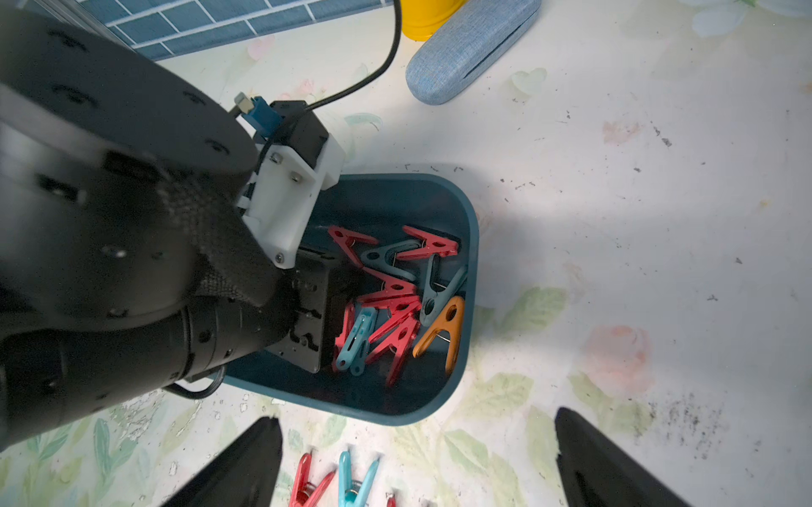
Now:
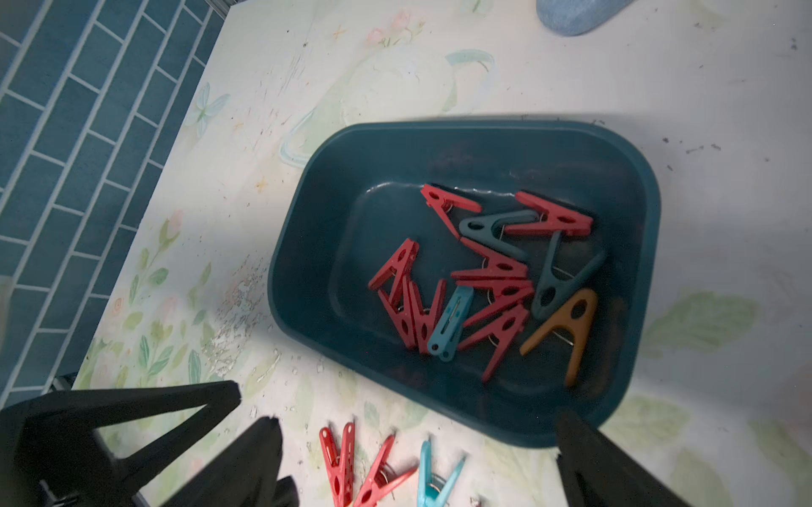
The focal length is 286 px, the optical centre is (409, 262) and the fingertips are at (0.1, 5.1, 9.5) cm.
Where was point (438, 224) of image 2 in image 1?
[344, 258]
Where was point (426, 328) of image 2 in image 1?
[337, 348]
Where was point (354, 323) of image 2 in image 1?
[274, 357]
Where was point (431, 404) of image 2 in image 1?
[348, 413]
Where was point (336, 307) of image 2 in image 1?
[258, 346]
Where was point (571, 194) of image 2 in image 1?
[440, 224]
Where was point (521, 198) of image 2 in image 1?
[406, 230]
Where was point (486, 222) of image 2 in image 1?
[380, 252]
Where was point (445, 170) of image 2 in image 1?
[346, 212]
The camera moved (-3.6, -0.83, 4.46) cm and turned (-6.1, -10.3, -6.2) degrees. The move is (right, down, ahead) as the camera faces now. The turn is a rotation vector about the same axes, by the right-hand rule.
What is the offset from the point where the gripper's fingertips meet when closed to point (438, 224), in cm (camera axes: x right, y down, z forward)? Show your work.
Match in image 1: (344, 258)
Lens distortion: small
With the camera's turn undone = (344, 258) rotated by (6.1, 10.3, 6.2) degrees = (399, 224)
Parallax in x = 399 - 438 = -39 px
Pixels from centre = 399 - 409 = -10 px
Depth = (focal length × move right - pixels from centre × move ahead) / parallax = (286 × (-3.6) - (-10) × 4.46) / (-39) = (-1029.6 - (-44.6)) / (-39) = -985 / (-39) = 25.3 cm
Right of the camera ≈ 2.6 cm
Down from the camera ≈ -3.1 cm
From the fingertips = (right, down, depth) - fingertips = (2.6, -3.1, 25.3) - (0.1, 5.1, 9.5) = (2.5, -8.2, 15.8) cm
Between the fingers? no
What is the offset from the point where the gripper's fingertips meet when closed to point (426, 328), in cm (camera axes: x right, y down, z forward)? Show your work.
Match in image 1: (337, 348)
Lens distortion: small
With the camera's turn undone = (337, 348) rotated by (6.1, 10.3, 6.2) degrees = (384, 309)
Parallax in x = 384 - 426 = -42 px
Pixels from centre = 384 - 409 = -25 px
Depth = (focal length × move right - pixels from centre × move ahead) / parallax = (286 × (-3.6) - (-25) × 4.46) / (-42) = (-1029.6 - (-111.5)) / (-42) = -918.1 / (-42) = 21.9 cm
Right of the camera ≈ 1.3 cm
Down from the camera ≈ 4.7 cm
From the fingertips = (right, down, depth) - fingertips = (1.3, 4.7, 21.9) - (0.1, 5.1, 9.5) = (1.2, -0.4, 12.4) cm
Between the fingers? no
